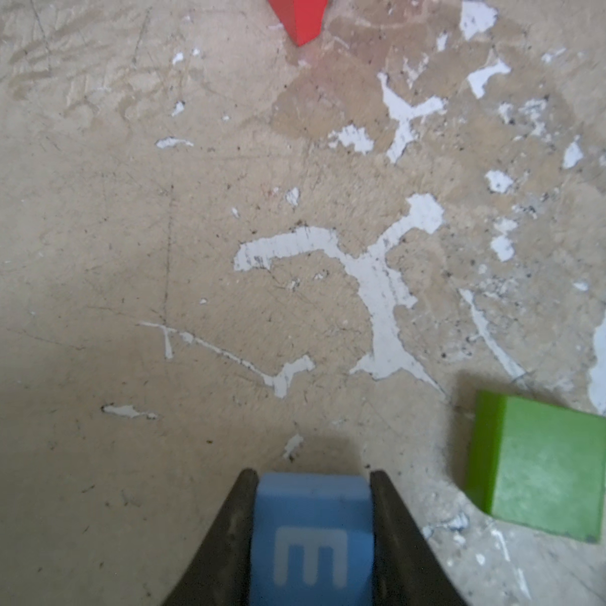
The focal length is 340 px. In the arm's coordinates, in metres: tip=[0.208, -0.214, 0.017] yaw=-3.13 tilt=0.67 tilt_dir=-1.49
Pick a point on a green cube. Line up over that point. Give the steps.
Green cube: at (538, 451)
Where the gripper would land: (309, 495)
Gap right in the picture ~ 0.061 m
Gap up in the picture ~ 0.011 m
Picture right, in the arm's axes = (cos(yaw), sin(yaw)) = (cos(-3.13), sin(-3.13)) = (-1.000, -0.012)
Picture up, in the arm's axes = (-sin(yaw), cos(yaw)) = (0.012, -1.000)
Move = gap right * picture right + gap up * picture up = 0.061 * (-1.000, -0.012) + 0.011 * (0.012, -1.000) = (-0.061, -0.012) m
Goal = tip + move = (0.208, -0.214) + (-0.061, -0.012) = (0.147, -0.226) m
Distance to move = sqrt((-0.061)**2 + (-0.012)**2) = 0.062 m
Lined up to begin with (within 0.02 m)? 0.062 >= 0.02, so no
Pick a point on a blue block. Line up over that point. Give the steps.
Blue block: at (312, 546)
Where the gripper would land: (309, 495)
Gap right in the picture ~ 0.002 m
Gap up in the picture ~ -0.005 m
Picture right, in the arm's axes = (cos(yaw), sin(yaw)) = (cos(-3.13), sin(-3.13)) = (-1.000, -0.012)
Picture up, in the arm's axes = (-sin(yaw), cos(yaw)) = (0.012, -1.000)
Move = gap right * picture right + gap up * picture up = 0.002 * (-1.000, -0.012) + (-0.005) * (0.012, -1.000) = (-0.002, 0.005) m
Goal = tip + move = (0.208, -0.214) + (-0.002, 0.005) = (0.206, -0.209) m
Distance to move = sqrt((-0.002)**2 + 0.005**2) = 0.005 m
Lined up to begin with (within 0.02 m)? 0.005 < 0.02, so yes
